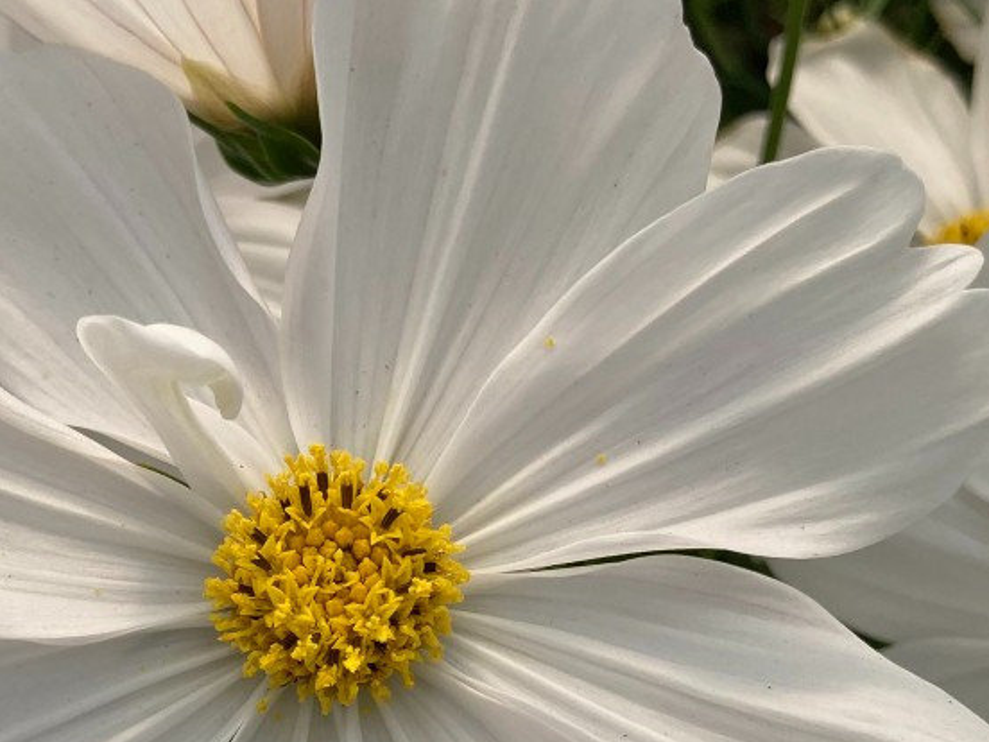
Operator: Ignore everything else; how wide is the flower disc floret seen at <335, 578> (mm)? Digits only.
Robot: 14
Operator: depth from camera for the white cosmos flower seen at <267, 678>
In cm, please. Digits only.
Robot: 16.3
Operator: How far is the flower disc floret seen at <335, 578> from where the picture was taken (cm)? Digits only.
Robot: 16.1
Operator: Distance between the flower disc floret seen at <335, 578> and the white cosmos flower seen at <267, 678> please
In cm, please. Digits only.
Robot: 0.7
